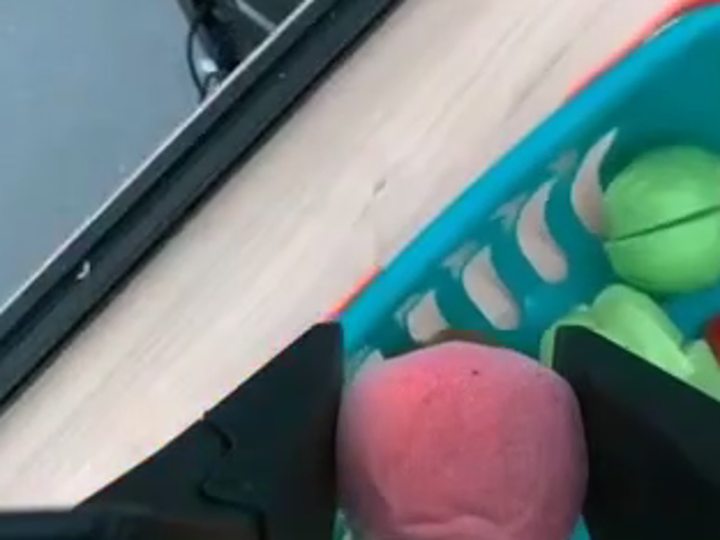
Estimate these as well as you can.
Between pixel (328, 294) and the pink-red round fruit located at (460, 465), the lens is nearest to the pink-red round fruit located at (460, 465).
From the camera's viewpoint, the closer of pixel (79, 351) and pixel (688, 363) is pixel (688, 363).
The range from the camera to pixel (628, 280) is 10.1 inches.
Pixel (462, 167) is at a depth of 11.3 inches.
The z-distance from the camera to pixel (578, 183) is 10.2 inches.
